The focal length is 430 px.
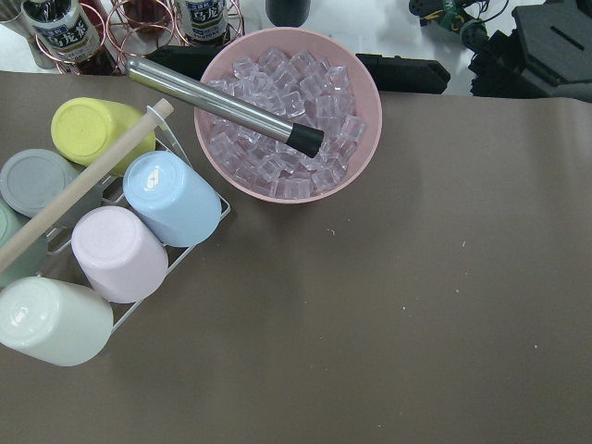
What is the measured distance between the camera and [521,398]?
50.9cm

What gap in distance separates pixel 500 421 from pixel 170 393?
38.4 centimetres

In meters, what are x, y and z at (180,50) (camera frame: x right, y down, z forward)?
(-0.142, -0.214, 0.527)

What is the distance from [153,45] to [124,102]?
16.6cm

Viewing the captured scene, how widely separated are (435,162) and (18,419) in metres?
0.575

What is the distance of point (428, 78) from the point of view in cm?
55.2

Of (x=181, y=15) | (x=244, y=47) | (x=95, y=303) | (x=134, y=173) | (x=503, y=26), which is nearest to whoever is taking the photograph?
(x=134, y=173)

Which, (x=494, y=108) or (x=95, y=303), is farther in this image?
(x=494, y=108)

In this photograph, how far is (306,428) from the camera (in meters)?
0.487

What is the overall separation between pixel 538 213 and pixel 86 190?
1.723 ft

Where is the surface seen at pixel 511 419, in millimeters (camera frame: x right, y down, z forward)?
(253, 229, 504)

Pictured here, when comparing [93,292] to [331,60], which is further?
[331,60]

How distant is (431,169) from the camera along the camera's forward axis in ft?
1.824

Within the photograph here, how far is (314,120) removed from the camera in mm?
497

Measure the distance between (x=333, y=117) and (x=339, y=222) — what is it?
5.04 inches

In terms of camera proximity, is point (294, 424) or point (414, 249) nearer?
point (294, 424)

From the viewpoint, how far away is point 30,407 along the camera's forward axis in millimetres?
473

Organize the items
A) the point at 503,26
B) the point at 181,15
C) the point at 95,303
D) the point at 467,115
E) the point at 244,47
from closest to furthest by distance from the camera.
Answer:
1. the point at 95,303
2. the point at 244,47
3. the point at 181,15
4. the point at 467,115
5. the point at 503,26

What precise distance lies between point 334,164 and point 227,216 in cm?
14.6

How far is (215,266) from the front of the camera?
516 millimetres

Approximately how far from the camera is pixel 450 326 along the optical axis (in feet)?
1.706

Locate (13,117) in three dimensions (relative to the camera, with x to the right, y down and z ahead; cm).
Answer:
(-35.3, -13.4, 53.4)

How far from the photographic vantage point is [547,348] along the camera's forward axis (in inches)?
20.58
